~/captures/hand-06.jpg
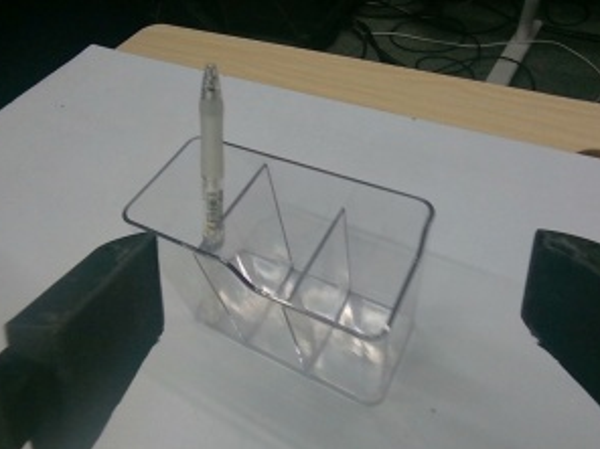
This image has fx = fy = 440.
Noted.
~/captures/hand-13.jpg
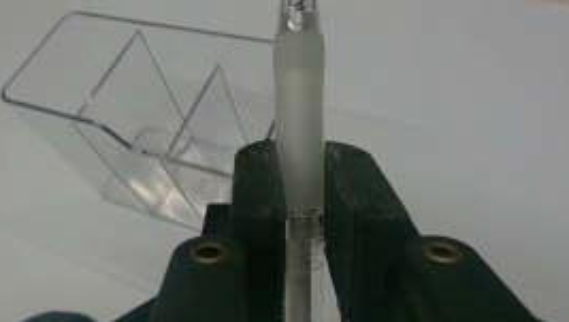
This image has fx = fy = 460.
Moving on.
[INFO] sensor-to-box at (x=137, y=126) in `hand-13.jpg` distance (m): 0.256
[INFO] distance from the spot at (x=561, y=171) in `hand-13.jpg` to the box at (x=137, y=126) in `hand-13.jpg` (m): 0.237
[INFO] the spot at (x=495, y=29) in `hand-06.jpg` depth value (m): 1.616
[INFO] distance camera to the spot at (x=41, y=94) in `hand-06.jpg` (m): 0.476
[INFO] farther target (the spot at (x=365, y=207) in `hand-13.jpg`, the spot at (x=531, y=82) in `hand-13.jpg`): spot at (x=531, y=82) in `hand-13.jpg`
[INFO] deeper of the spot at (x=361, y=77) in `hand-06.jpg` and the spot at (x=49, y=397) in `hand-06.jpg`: spot at (x=361, y=77) in `hand-06.jpg`
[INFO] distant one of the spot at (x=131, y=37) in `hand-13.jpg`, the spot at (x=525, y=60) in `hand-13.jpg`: spot at (x=525, y=60) in `hand-13.jpg`
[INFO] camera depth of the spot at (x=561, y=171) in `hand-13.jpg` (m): 0.263
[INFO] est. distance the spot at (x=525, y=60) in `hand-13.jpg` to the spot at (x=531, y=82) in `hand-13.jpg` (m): 0.019
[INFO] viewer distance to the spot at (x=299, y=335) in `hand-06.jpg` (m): 0.201
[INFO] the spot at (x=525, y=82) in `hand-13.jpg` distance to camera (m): 0.299
